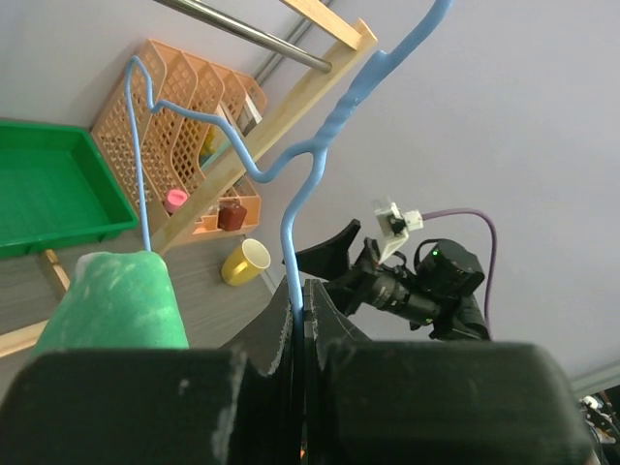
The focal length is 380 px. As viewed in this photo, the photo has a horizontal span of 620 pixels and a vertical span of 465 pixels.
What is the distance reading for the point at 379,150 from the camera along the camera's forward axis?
0.899m

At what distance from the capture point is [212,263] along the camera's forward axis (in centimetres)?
90.4

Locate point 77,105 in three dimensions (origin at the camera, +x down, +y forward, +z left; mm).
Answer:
(-276, 801, 496)

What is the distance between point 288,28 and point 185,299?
2.293 feet

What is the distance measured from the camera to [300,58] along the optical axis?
301 mm

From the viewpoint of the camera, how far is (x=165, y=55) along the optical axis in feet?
2.610

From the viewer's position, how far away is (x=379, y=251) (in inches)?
18.51

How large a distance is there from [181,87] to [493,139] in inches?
26.31

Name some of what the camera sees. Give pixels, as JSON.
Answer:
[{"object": "hanger", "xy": [288, 237]}]

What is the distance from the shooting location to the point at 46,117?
78.3 cm

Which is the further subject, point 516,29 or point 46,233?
point 516,29

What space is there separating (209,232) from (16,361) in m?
0.456

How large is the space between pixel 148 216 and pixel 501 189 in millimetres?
738

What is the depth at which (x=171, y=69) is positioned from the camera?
82.6cm

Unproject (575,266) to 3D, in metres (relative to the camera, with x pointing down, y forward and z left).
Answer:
(0.062, 0.725, -0.511)

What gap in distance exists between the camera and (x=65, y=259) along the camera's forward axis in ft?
2.141

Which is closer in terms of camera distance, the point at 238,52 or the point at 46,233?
the point at 46,233

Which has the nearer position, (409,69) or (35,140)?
(35,140)
